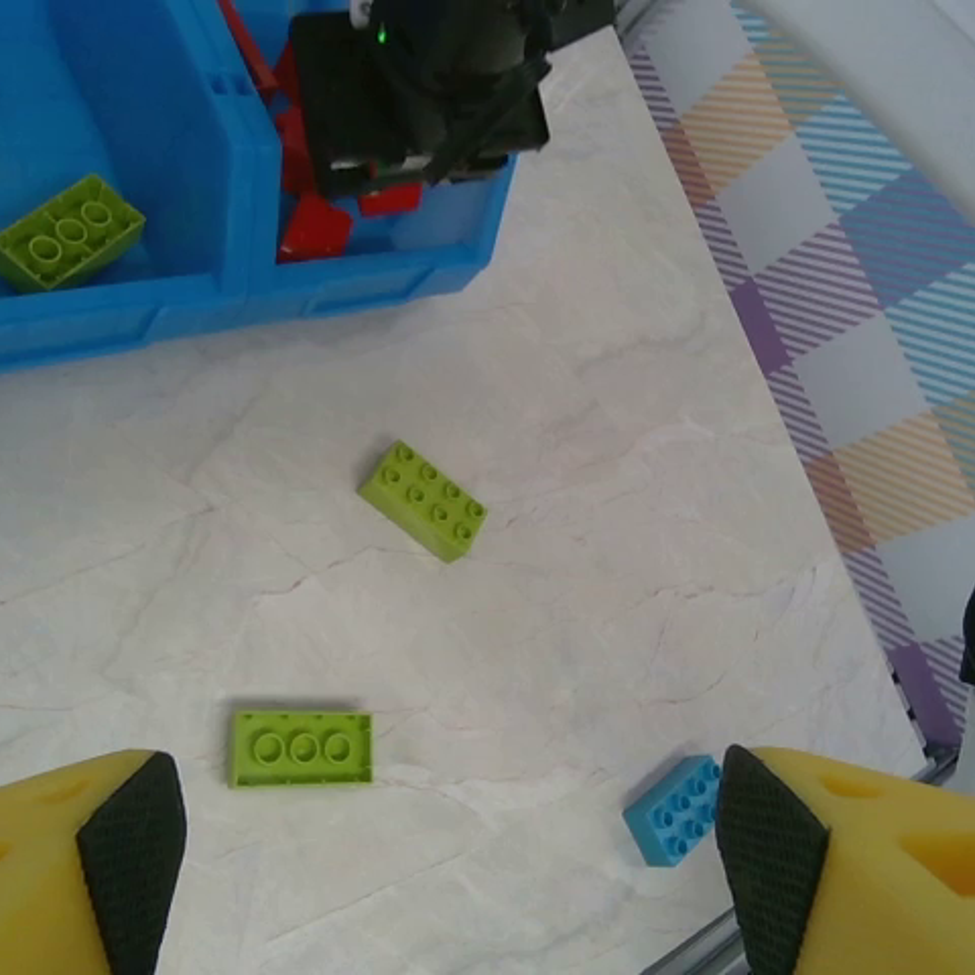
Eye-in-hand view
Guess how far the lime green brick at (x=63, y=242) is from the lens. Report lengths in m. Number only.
0.356
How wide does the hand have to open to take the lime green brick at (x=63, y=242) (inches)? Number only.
1.5
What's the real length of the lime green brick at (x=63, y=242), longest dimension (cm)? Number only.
6.7
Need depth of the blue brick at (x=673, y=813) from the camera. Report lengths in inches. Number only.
16.7
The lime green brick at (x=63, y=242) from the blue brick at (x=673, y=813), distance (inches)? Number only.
16.3
